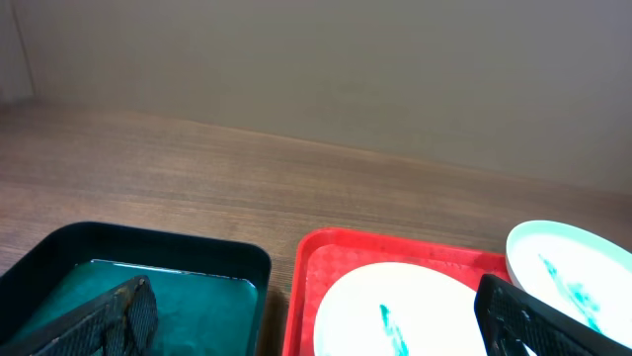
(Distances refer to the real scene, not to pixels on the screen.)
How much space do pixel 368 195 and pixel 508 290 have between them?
40.5cm

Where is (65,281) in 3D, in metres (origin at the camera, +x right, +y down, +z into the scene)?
(-0.214, 0.087, 0.270)

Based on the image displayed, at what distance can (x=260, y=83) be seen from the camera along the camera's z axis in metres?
0.573

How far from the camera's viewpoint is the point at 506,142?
607mm

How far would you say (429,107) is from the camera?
0.580 meters

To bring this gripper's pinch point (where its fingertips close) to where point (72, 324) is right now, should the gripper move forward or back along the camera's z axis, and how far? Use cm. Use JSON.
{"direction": "back", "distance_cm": 2.9}

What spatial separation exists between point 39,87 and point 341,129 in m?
0.573

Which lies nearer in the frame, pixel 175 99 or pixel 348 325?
pixel 348 325

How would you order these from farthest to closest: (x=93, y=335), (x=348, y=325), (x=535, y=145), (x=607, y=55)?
(x=535, y=145), (x=607, y=55), (x=348, y=325), (x=93, y=335)

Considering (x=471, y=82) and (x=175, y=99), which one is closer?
(x=471, y=82)

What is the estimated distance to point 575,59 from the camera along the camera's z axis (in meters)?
0.526

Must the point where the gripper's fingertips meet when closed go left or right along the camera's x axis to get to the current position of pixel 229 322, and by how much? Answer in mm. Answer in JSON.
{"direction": "left", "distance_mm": 71}

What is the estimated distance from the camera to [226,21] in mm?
524

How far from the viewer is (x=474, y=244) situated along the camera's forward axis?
41.9 cm

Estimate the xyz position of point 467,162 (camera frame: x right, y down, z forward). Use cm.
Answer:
(29.8, -3.2, 63.2)

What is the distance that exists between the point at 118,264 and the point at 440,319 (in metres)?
0.305

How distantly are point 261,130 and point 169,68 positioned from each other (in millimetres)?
193

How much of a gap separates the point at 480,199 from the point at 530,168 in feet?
0.626

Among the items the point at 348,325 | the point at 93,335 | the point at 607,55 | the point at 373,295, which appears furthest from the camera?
the point at 607,55

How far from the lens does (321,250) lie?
14.01 inches

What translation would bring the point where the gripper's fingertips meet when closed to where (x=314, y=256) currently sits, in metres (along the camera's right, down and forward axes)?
(-0.002, 0.050, 0.251)

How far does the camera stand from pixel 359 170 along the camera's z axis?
1.799 feet

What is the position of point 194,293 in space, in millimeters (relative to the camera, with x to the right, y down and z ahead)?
(-108, 101, 281)

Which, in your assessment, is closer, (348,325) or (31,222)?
(348,325)

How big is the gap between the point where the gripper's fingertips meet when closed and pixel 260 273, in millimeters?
209

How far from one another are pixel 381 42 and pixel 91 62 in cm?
51.4

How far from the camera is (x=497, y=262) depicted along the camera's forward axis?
14.77 inches
